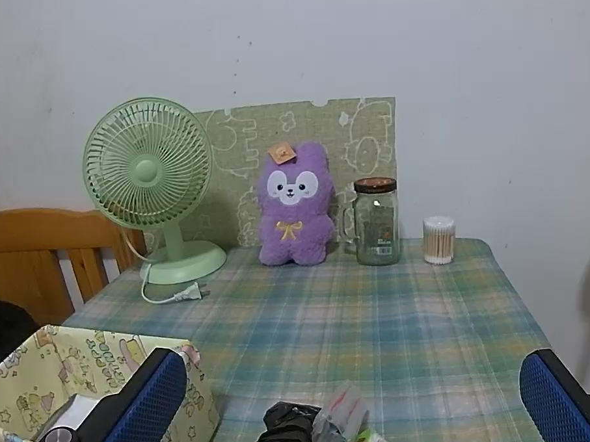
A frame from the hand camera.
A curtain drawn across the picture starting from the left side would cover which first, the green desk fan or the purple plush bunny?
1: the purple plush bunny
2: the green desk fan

2

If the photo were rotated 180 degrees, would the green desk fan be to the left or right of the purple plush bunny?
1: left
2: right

2

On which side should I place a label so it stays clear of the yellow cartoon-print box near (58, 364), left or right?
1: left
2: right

2

